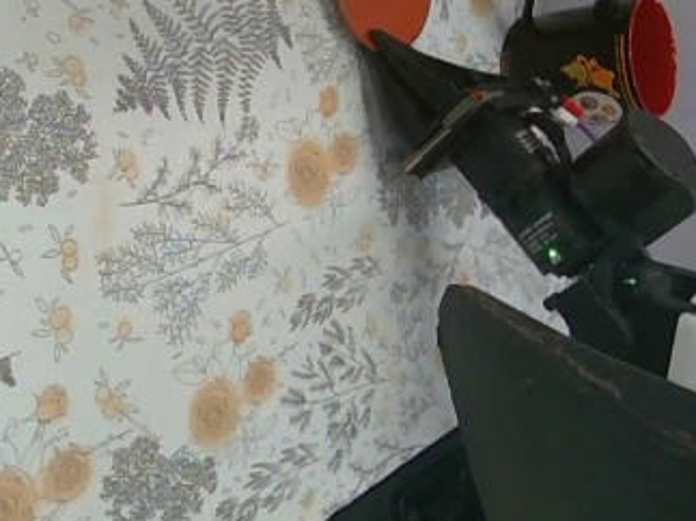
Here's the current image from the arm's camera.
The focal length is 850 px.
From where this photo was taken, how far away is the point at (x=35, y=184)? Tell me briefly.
The z-distance from the camera to the point at (x=35, y=184) is 408 mm.
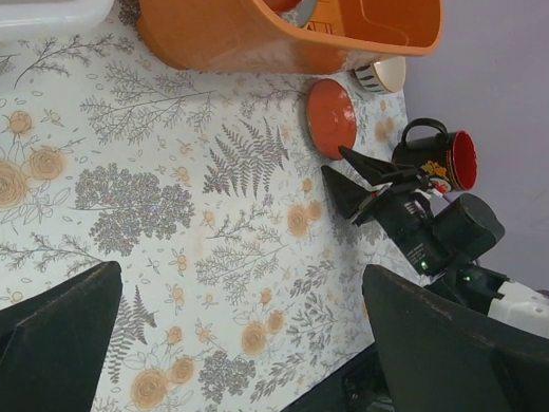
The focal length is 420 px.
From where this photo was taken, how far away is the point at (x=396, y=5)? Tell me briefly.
The z-distance from the camera to the point at (x=396, y=5) is 588 mm.
